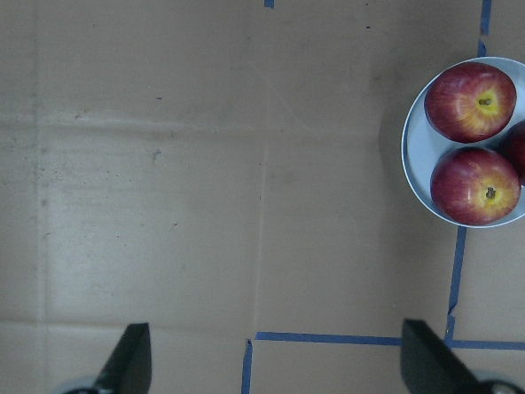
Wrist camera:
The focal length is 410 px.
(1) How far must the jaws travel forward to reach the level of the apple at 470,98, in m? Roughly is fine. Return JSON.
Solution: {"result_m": 0.24}
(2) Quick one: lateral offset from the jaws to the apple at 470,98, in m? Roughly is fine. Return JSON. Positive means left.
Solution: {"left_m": -0.20}
